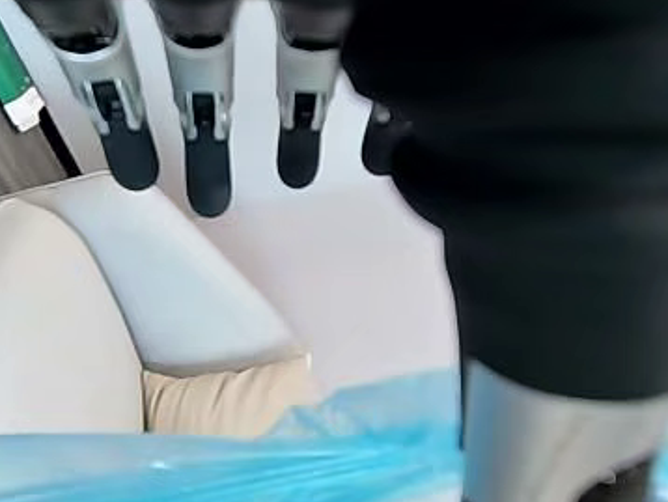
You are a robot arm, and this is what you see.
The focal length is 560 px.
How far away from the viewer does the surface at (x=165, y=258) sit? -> approximately 0.955m
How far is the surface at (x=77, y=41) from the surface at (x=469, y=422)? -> approximately 0.109m
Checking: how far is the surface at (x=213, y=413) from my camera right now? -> approximately 0.939m
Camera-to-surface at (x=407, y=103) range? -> approximately 0.055m
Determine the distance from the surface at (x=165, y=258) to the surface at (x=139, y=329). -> approximately 0.153m
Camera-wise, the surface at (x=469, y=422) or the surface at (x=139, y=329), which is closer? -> the surface at (x=469, y=422)
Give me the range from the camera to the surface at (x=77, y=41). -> approximately 0.120m
